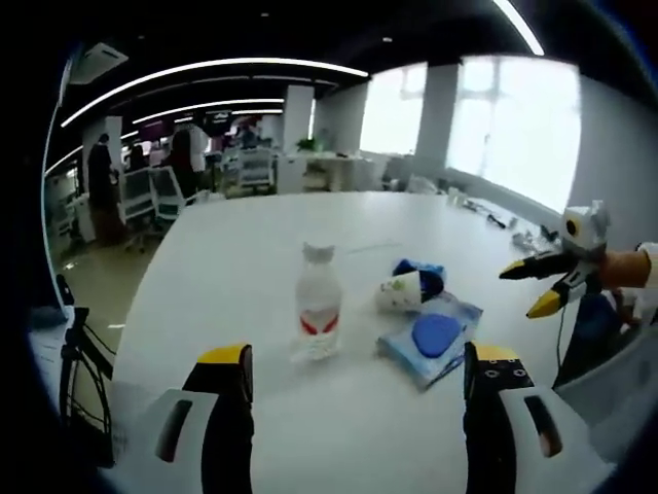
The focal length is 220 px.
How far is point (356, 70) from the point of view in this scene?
3217 millimetres

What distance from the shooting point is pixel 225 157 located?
8.702ft

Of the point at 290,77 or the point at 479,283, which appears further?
the point at 290,77

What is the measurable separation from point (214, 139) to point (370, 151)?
2856mm

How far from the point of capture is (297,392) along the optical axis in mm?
237

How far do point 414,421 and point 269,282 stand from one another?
36.4cm

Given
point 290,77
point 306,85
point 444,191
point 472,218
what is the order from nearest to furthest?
point 472,218 → point 444,191 → point 290,77 → point 306,85

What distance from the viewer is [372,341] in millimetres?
330

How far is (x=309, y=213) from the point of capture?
0.809 metres

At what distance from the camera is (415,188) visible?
6.969 ft

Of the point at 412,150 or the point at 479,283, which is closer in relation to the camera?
the point at 479,283

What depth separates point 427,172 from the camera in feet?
9.040

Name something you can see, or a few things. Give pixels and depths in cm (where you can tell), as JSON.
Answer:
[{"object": "white table", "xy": [236, 237], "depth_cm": 58.6}, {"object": "water bottle", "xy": [318, 301]}]

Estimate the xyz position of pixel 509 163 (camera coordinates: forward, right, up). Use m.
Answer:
(1.835, 1.811, 1.032)

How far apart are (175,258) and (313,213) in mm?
518

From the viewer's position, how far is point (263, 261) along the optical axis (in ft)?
1.616

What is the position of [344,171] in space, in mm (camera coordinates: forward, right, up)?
(3398, -80, 1348)

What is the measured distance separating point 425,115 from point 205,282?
11.374ft
